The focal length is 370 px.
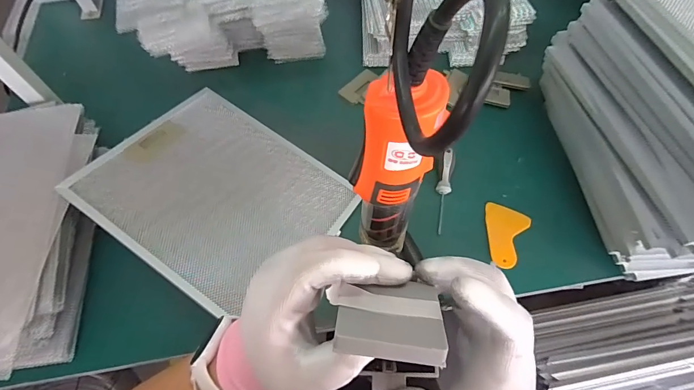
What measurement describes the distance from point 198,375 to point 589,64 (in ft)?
1.91

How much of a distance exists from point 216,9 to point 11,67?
12.26 inches

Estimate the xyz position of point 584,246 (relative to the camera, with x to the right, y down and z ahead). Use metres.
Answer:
(0.354, 0.077, 0.553)

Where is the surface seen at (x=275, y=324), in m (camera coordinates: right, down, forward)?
(-0.041, 0.075, 0.214)

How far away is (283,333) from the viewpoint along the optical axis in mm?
217

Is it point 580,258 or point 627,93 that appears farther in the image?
point 580,258

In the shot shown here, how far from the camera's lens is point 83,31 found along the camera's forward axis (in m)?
0.81

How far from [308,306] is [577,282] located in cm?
49.6

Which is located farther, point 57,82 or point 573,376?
point 57,82

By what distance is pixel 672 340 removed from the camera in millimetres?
668

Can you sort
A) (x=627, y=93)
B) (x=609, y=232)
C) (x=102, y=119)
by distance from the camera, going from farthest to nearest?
(x=102, y=119) → (x=609, y=232) → (x=627, y=93)

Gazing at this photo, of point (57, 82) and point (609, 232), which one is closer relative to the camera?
point (609, 232)

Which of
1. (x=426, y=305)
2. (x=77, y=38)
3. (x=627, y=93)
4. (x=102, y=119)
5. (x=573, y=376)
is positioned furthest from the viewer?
(x=77, y=38)

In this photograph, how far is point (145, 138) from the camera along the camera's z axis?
563 millimetres

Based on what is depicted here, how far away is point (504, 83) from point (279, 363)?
67.2cm

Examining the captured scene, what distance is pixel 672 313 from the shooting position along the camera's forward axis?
0.69 m

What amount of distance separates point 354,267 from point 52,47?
0.91m

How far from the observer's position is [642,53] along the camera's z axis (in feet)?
1.43

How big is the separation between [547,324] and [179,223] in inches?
25.91

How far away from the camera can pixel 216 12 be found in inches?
22.11

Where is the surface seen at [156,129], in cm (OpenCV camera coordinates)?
(-29.6, -10.2, 57.7)

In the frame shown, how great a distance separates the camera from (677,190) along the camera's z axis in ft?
1.37

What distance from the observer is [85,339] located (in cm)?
51.2
